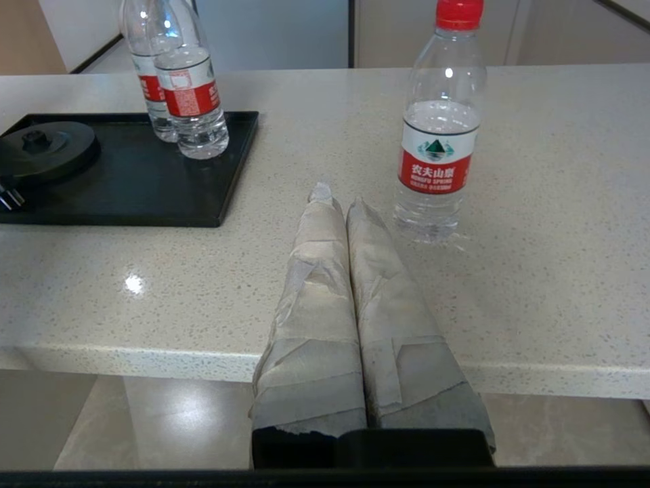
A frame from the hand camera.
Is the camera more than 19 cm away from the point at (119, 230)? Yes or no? yes
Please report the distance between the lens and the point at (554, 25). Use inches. around 57.6 in
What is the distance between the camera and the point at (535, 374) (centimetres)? around 33.2 cm
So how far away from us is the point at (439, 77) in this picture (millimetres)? around 326 mm
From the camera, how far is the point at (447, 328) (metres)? around 0.352 m
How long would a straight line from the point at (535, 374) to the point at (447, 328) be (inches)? around 2.8 in
